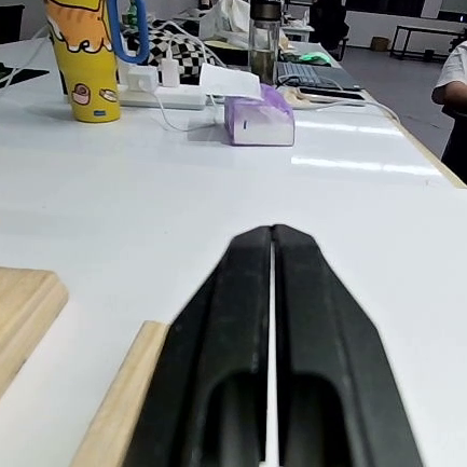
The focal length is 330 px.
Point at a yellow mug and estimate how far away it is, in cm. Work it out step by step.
Position in the image: (79, 5)
Opposite edges: (53, 44), (146, 24)
Size in pixels = √((146 − 53)² + (44 − 24)²) = 95 px
True size ≈ 12.9 cm
Distance from the camera = focal length × true size ÷ size in pixels = 330 × 12.9 ÷ 95 = 44.8 cm
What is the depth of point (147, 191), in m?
0.34
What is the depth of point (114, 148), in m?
0.43
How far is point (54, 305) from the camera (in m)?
0.20
